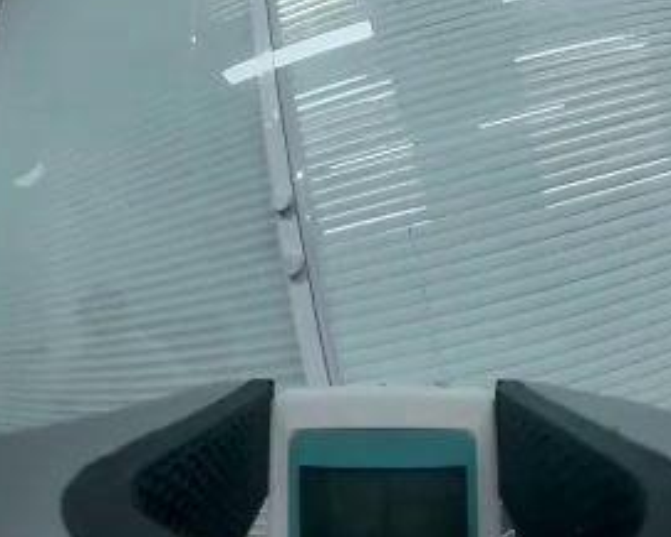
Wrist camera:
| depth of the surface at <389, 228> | 53.0 cm |
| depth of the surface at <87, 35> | 72.5 cm |
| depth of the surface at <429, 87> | 51.2 cm |
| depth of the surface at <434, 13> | 50.9 cm |
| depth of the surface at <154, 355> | 63.0 cm |
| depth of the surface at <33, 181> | 74.4 cm |
